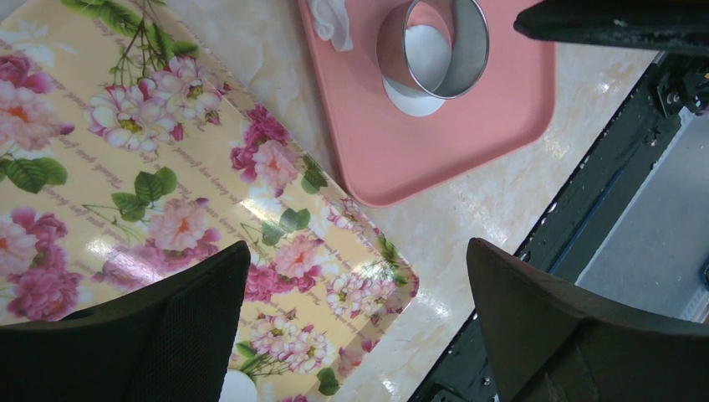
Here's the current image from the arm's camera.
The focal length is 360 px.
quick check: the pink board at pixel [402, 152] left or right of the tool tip It's right for the pink board at pixel [402, 152].
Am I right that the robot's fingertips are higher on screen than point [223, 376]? Yes.
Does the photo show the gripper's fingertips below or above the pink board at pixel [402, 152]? The gripper's fingertips appear below the pink board at pixel [402, 152] in the photo.
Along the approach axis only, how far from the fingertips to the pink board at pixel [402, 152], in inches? Roughly 5.1 in.
